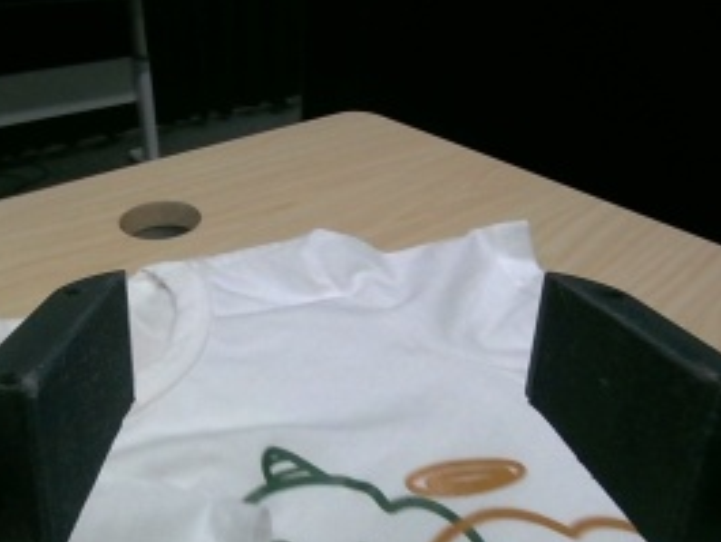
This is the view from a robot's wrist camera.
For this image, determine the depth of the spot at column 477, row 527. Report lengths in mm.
Approximately 199 mm.
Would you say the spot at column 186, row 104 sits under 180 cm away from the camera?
nope
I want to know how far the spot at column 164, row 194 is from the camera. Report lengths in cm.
Close to 37.8 cm.
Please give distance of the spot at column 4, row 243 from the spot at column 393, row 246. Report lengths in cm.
The distance is about 22.3 cm.
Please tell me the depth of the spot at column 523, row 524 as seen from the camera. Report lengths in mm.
About 202 mm from the camera.
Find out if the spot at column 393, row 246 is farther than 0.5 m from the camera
nope
